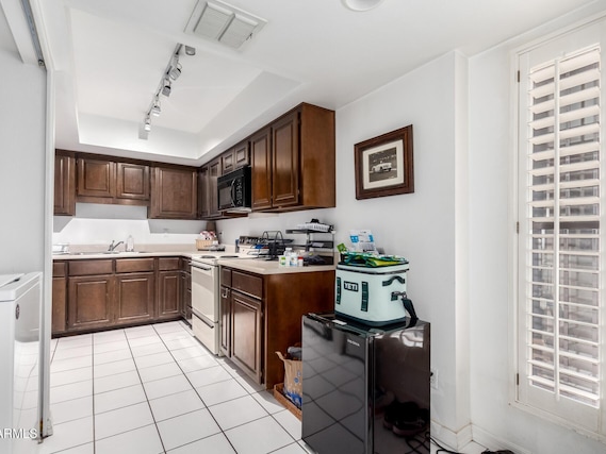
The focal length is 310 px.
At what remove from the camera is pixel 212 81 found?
3008 millimetres

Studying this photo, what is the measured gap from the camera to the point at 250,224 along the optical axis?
4088mm

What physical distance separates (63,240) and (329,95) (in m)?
3.95

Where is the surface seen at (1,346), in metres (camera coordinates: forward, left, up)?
(1.11, 1.06, -0.42)

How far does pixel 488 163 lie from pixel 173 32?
6.42 ft

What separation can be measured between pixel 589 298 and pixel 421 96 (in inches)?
57.6

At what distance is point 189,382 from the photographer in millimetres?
2555

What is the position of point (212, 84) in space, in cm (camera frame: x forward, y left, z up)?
(307, 89, 139)

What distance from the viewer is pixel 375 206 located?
2.40m

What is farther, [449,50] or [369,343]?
[449,50]

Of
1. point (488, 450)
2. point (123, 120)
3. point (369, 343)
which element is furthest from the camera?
point (123, 120)

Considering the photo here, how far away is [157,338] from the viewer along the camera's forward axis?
362 cm

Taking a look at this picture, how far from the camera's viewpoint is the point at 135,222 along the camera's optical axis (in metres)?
4.67

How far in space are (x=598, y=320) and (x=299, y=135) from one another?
221cm

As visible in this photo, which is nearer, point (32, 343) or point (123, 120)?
point (32, 343)

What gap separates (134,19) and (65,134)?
8.09ft

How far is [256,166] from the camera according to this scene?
328 cm

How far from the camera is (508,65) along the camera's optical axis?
1.80 m

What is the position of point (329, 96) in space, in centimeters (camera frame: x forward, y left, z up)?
(253, -21, 105)

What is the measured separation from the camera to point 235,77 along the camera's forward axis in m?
2.93

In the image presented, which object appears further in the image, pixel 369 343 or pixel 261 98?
pixel 261 98

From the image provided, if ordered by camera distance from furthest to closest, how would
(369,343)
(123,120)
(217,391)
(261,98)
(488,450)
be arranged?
(123,120)
(261,98)
(217,391)
(488,450)
(369,343)

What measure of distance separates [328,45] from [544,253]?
1654 millimetres
